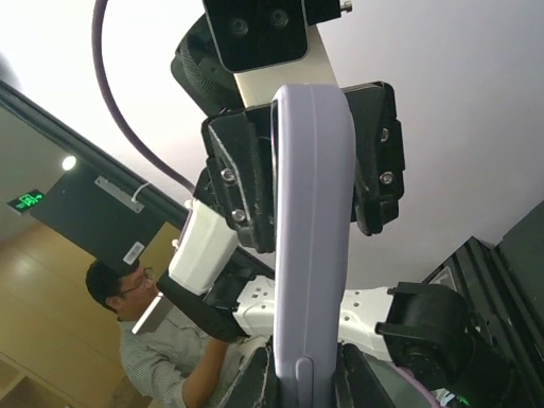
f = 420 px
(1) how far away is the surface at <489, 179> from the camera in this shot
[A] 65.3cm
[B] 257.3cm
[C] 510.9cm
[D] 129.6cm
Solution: A
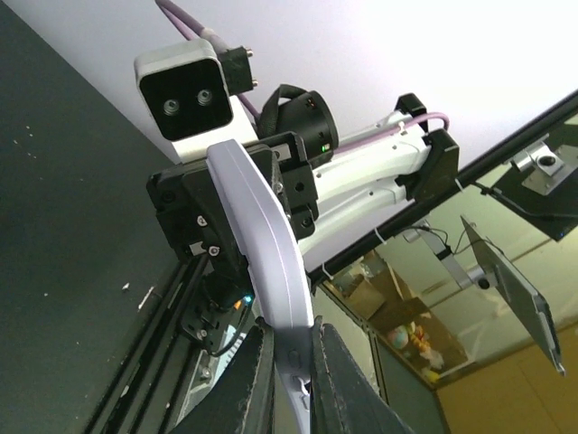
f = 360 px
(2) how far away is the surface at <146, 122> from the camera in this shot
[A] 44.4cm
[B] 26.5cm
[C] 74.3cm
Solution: C
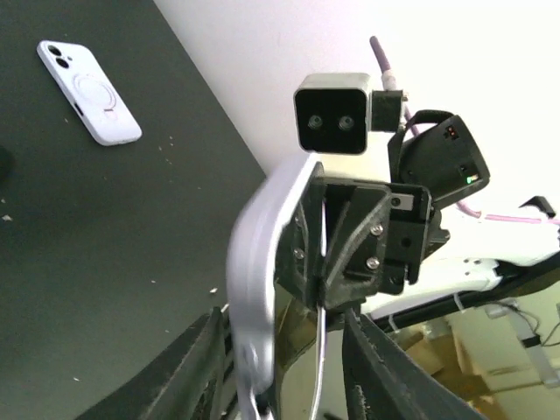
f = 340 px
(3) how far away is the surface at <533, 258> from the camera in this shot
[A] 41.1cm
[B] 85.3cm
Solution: A
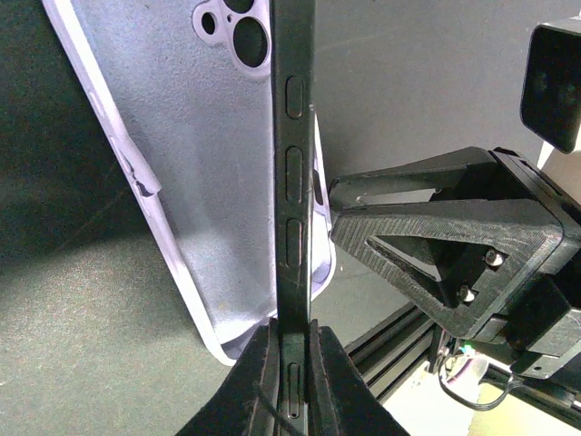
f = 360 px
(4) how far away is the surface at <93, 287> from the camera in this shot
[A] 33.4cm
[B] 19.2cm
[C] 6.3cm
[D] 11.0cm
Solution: D
